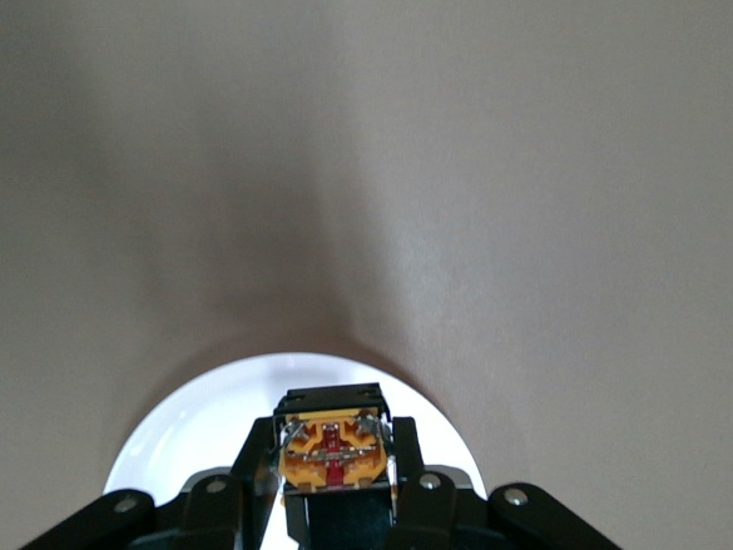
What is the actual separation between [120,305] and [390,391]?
134 millimetres

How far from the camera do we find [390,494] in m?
0.14

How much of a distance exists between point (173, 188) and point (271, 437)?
13.4cm

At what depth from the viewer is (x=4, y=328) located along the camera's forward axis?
9.02 inches

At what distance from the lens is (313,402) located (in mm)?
148

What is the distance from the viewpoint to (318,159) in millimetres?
227

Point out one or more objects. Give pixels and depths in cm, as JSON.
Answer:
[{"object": "switch", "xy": [335, 447], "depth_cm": 14.2}, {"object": "white plate", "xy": [182, 431], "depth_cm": 23.1}]

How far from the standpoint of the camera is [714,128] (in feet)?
0.77

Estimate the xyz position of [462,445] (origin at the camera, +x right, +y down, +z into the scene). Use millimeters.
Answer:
(45, 80, 228)

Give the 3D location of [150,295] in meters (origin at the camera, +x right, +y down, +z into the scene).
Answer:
(-0.103, 0.009, 0.230)

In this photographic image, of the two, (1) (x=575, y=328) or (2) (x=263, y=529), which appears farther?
(1) (x=575, y=328)

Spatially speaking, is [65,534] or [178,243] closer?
[65,534]

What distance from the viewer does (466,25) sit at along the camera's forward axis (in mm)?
224

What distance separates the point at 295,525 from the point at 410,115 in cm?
17.6

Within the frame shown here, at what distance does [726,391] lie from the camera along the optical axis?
0.811 ft

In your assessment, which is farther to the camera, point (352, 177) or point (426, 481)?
point (352, 177)

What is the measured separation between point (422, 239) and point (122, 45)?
165mm

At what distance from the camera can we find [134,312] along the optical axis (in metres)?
0.23
